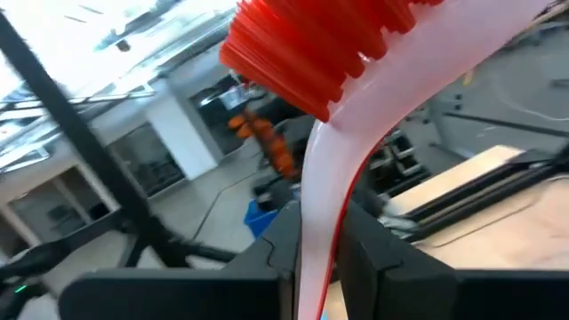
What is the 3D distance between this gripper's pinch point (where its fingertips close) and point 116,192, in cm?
51.0

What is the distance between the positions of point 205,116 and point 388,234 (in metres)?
5.20

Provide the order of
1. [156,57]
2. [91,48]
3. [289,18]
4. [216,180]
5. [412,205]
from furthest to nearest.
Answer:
[216,180], [156,57], [91,48], [412,205], [289,18]

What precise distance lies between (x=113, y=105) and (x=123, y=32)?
1473mm

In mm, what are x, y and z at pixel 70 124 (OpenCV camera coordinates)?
(-363, -66, 479)

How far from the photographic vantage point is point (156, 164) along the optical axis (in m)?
4.92

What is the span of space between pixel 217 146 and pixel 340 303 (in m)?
4.86

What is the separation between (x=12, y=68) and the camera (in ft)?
1.46

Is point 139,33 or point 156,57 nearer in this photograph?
point 139,33

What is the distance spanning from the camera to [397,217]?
0.58 meters

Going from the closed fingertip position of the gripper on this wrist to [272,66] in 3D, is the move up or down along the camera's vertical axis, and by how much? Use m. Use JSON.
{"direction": "up", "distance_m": 0.042}

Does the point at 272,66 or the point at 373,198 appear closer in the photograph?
the point at 272,66

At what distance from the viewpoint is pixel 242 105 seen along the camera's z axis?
2.59 m

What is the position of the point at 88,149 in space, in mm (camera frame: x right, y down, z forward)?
(-341, -23, 491)

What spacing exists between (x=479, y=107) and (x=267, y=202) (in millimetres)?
3326

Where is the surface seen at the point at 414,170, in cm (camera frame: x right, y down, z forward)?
(101.1, 5.7, 225.2)

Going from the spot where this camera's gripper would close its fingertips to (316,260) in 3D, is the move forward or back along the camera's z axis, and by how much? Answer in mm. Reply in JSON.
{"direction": "back", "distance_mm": 20}

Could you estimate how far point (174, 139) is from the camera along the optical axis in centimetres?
496.7

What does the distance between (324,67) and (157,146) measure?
17.435 feet

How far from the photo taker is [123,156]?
4744 mm

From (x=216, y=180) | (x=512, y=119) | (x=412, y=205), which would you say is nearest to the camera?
(x=412, y=205)

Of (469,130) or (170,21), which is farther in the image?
(170,21)

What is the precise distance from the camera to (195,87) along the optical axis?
193.45 inches

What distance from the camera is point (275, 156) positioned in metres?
2.69

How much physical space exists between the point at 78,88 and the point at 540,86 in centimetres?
542.6

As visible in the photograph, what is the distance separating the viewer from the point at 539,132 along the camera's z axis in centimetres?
209.1

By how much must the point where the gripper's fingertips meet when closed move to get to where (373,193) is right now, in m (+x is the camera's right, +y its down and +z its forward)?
(0.157, 0.039, 0.439)
